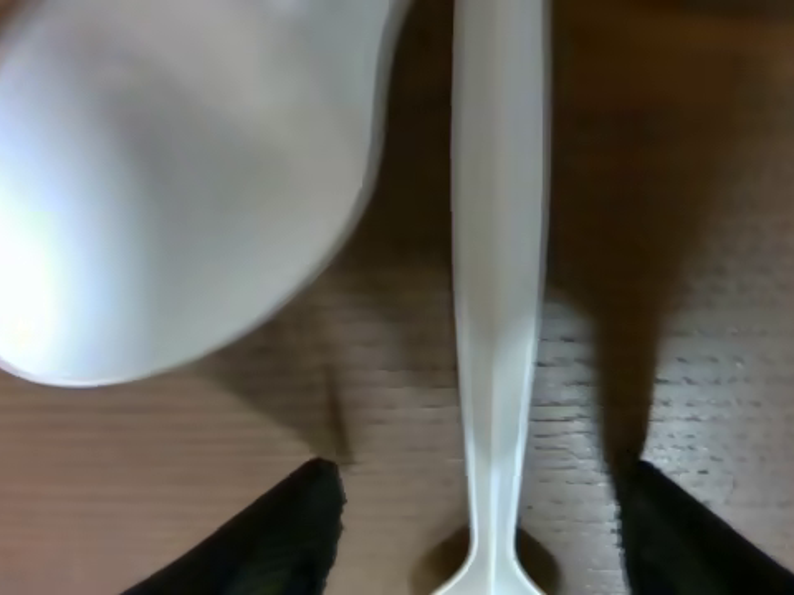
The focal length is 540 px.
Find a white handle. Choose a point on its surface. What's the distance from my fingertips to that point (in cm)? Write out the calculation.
Where the fingertips would meet: at (465, 488), depth ≈ 9.5 cm
White handle: at (497, 248), depth ≈ 7.1 cm
Forward = object depth − fingertip depth = 7.1 − 9.5 = -2.4 cm
Right of the fingertips ≈ 0.4 cm
Down from the fingertips ≈ -4.0 cm
Total distance = √(forward² + right² + down²) = √((-2.4)² + 0.4² + (-4.0)²) = 4.7 cm
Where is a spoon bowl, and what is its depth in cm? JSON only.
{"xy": [156, 184], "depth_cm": 6.0}
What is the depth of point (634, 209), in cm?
6.9
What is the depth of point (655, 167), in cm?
6.6
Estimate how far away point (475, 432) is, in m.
0.091
